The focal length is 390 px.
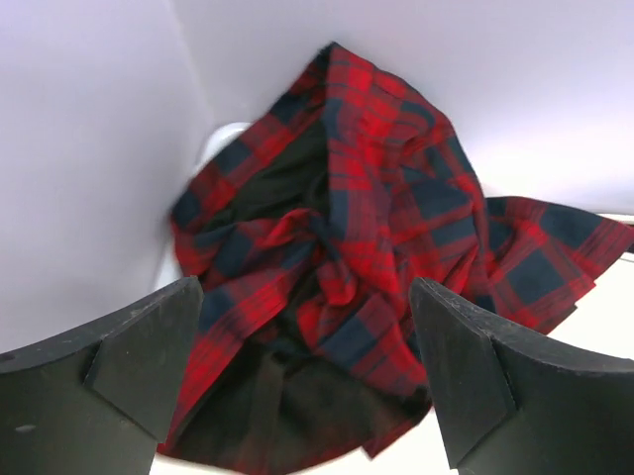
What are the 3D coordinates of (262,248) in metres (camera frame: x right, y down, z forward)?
(-0.049, 0.005, 0.326)

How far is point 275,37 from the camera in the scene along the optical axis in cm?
33.0

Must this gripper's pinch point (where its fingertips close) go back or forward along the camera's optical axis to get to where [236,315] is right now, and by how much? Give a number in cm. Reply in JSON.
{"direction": "forward", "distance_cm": 13.5}

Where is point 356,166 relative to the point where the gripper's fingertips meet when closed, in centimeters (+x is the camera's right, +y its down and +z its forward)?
(3.4, -7.6, 15.5)

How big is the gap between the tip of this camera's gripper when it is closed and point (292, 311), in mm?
194

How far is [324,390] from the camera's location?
32.5cm

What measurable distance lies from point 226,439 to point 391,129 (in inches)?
11.32

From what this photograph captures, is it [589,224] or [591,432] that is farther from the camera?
[589,224]

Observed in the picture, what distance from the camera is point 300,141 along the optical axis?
1.333ft

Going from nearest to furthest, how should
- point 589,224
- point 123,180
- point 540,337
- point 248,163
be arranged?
point 540,337, point 123,180, point 589,224, point 248,163

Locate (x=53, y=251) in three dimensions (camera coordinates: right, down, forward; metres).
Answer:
(-0.169, 0.006, 0.243)

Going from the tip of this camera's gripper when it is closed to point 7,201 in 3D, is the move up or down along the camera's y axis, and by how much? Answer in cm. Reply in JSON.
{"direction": "up", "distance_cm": 3.8}

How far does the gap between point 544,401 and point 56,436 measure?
8.6 cm

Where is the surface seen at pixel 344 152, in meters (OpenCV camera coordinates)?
(0.019, -0.071, 0.304)

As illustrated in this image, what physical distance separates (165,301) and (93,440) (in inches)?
1.78

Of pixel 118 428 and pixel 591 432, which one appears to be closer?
pixel 591 432

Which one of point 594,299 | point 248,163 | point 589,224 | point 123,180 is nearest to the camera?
point 123,180

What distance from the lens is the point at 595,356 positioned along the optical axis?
7.4cm

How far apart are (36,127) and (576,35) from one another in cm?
36.7

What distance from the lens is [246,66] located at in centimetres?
36.7

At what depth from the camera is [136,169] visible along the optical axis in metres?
0.314

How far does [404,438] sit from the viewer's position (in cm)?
42.0

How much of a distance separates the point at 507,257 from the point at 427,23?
0.212m

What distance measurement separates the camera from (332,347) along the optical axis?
32.3cm

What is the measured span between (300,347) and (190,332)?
0.215 metres

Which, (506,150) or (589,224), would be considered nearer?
(589,224)

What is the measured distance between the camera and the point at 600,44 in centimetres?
29.1
